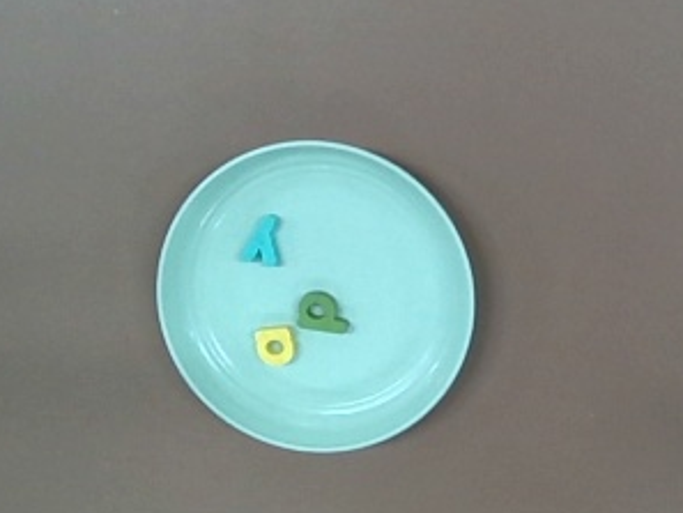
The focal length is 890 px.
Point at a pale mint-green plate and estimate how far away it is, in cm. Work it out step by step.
Location: (362, 235)
Edges: (157, 295), (472, 295)
Size in pixels = 472 − 157 = 315 px
Actual size ≈ 19.8 cm
Distance = focal length × actual size / size in pixels = 890 × 19.8 / 315 = 55.9 cm
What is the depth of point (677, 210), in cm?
55.0
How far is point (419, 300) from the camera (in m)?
0.566
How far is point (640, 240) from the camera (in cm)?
55.5
